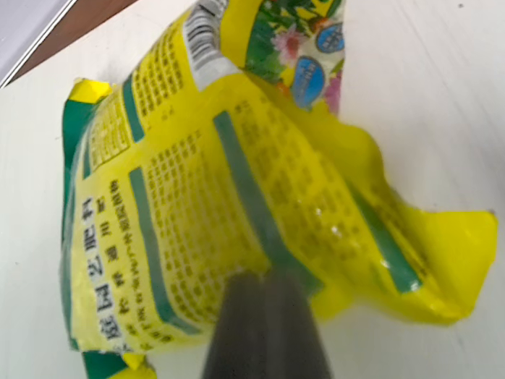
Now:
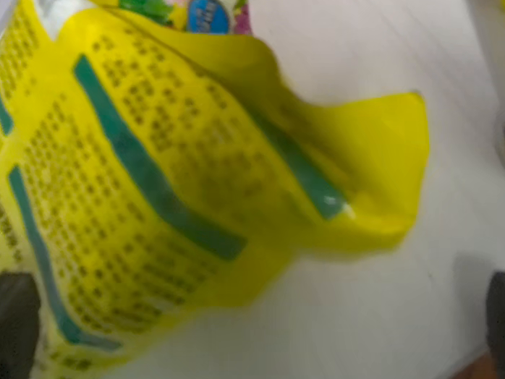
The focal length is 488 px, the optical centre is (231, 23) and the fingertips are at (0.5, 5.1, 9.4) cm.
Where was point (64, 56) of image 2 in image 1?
[207, 105]
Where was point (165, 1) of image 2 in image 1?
[279, 60]
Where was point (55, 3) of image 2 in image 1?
[208, 63]
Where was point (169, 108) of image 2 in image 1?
[290, 173]
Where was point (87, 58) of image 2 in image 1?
[229, 115]
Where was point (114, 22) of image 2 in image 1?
[253, 90]
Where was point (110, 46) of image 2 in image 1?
[249, 111]
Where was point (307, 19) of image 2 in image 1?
[385, 81]
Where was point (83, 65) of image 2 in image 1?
[224, 119]
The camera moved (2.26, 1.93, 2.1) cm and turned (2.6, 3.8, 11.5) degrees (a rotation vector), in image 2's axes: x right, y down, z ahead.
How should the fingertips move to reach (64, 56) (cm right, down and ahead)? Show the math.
Match in image 1: (207, 105)
Lens distortion: small
Without the rotation = (207, 105) rotated by (-2.6, -3.8, -11.5) degrees = (194, 135)
Parallax in x = 194 - 64 = 130 px
Pixels from centre = 194 - 231 = -37 px
Depth = (focal length * move right - pixels from centre * move ahead) / parallax = (488 * 2.26 - (-37) * 2.1) / 130 = (1102.88 - (-77.7)) / 130 = 1180.58 / 130 = 9.1 cm
Right of the camera = (x - centre x) * depth / focal length = (64 - 231) * 9.1 / 488 = -3.1 cm
Down from the camera = (y - centre y) * depth / focal length = (56 - 23) * 9.1 / 488 = 0.6 cm
Offset = (right, down, depth) - fingertips = (-3.1, 0.6, 9.1) - (0.5, 5.1, 9.4) = (-3.6, -4.5, -0.3) cm
Between the fingers? no
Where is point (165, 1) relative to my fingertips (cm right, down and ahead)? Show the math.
Match in image 1: (279, 60)
Lens distortion: small
Without the rotation = (279, 60) rotated by (-2.6, -3.8, -11.5) degrees = (255, 75)
Parallax in x = 255 - 165 = 90 px
Pixels from centre = 255 - 231 = 24 px
Depth = (focal length * move right - pixels from centre * move ahead) / parallax = (488 * 2.26 - 24 * 2.1) / 90 = (1102.88 - 50.4) / 90 = 1052.48 / 90 = 11.7 cm
Right of the camera = (x - centre x) * depth / focal length = (165 - 231) * 11.7 / 488 = -1.6 cm
Down from the camera = (y - centre y) * depth / focal length = (1 - 23) * 11.7 / 488 = -0.5 cm
Offset = (right, down, depth) - fingertips = (-1.6, -0.5, 11.7) - (0.5, 5.1, 9.4) = (-2.1, -5.6, 2.3) cm
Between the fingers? no
